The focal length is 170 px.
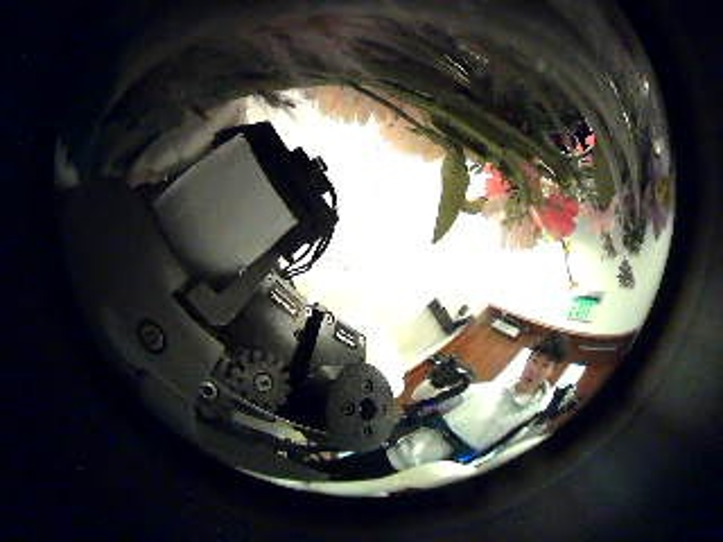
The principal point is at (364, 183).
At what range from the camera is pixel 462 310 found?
1.178 m

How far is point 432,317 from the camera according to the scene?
113.0cm

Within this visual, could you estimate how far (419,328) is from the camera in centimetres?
108.2
